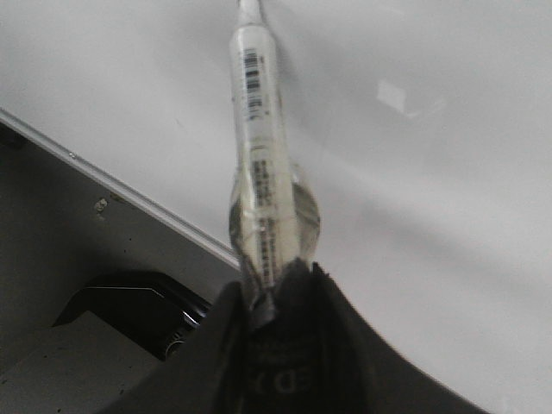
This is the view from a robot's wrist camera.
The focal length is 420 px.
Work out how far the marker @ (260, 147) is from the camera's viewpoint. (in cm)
12.0 centimeters.
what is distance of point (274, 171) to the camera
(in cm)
11.8 centimeters.
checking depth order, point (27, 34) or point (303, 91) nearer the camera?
Point (303, 91).
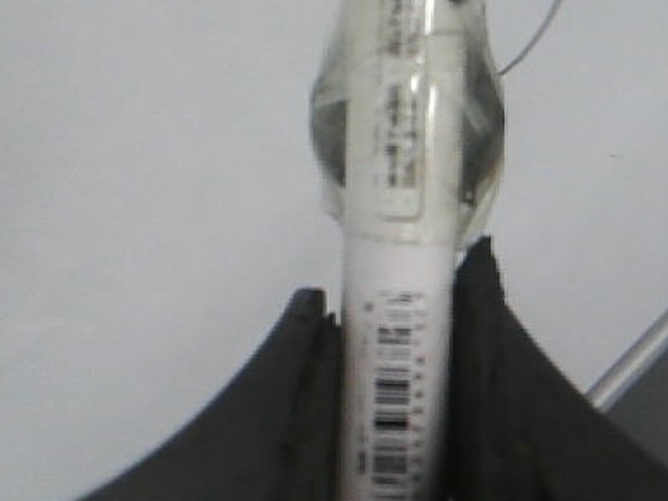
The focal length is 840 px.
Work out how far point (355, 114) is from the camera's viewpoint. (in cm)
10.5 centimeters.
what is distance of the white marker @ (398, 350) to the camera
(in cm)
10.5 centimeters.
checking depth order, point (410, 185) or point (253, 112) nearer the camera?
Point (410, 185).
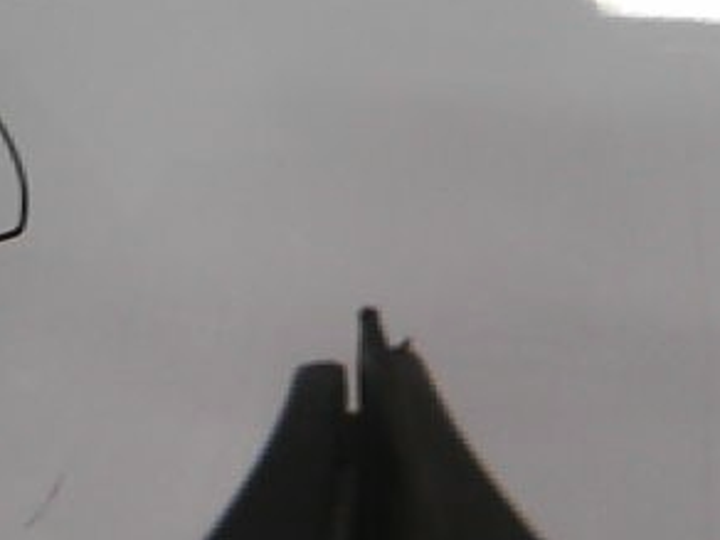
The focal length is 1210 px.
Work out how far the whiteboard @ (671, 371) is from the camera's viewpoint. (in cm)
35.3 centimeters.
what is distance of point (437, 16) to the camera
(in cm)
35.2 centimeters.
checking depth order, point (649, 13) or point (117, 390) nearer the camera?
Point (649, 13).
